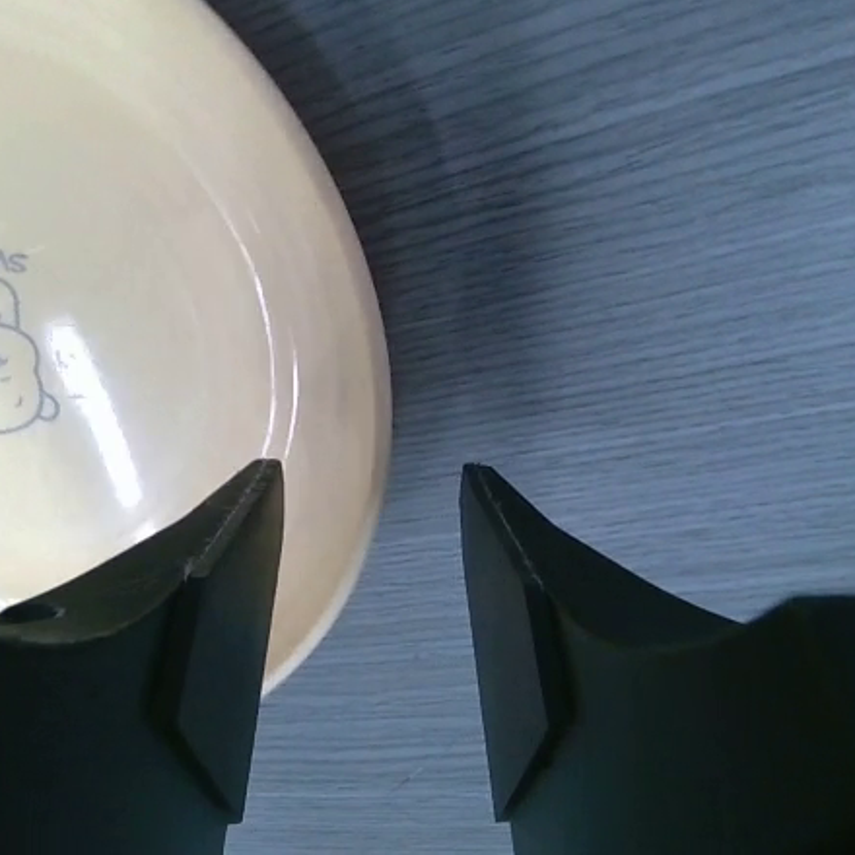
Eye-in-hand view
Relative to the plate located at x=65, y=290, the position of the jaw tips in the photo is lower.
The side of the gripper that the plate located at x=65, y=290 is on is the left.
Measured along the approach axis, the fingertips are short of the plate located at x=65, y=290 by 0.045 meters.
